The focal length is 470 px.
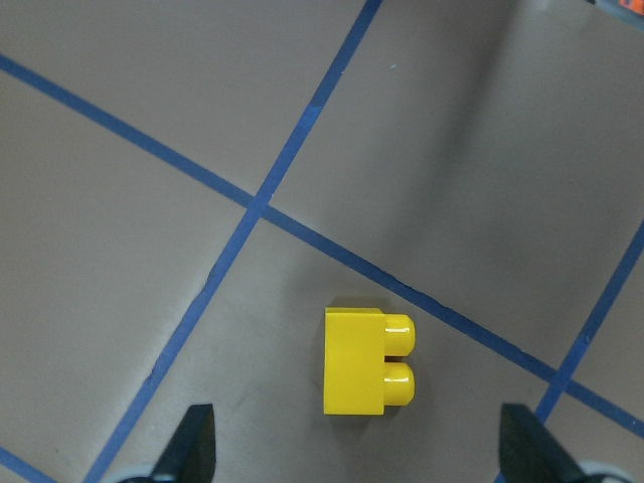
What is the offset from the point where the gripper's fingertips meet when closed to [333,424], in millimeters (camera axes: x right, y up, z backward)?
(-6, -66, -158)

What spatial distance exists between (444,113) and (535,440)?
0.815 feet

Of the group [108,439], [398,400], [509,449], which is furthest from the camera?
[108,439]

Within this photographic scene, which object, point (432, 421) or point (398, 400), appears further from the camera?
point (432, 421)

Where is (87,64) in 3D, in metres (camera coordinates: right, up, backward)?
(-0.165, 0.124, -0.324)

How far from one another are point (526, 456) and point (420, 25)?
28.9cm

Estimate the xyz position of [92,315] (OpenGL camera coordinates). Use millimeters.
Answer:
(-159, -49, -320)

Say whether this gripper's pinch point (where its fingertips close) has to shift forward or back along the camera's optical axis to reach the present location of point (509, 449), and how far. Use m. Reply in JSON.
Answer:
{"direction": "back", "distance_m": 0.023}

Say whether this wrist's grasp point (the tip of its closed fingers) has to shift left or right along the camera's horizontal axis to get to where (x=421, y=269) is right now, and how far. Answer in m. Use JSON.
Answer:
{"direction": "right", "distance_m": 0.054}

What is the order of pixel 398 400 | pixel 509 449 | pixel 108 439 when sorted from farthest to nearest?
pixel 108 439 > pixel 398 400 > pixel 509 449

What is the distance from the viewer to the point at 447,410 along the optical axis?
31.9cm

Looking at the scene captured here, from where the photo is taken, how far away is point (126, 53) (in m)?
0.32

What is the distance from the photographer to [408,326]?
0.29 m

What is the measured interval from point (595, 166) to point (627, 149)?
0.03m

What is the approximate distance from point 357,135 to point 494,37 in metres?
0.12

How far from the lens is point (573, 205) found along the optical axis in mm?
322

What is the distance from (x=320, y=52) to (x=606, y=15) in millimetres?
202

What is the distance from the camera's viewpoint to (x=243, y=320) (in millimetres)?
320

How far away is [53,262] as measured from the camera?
320 millimetres

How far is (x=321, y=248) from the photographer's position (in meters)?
0.32

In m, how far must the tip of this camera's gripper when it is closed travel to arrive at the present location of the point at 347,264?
0.17

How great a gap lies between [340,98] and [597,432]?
0.29m

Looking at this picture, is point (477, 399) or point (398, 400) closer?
point (398, 400)

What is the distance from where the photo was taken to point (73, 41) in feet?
1.06

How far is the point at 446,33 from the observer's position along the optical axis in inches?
12.79

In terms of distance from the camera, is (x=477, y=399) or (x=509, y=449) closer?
(x=509, y=449)

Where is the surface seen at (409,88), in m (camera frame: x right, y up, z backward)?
(0.059, 0.108, -0.324)
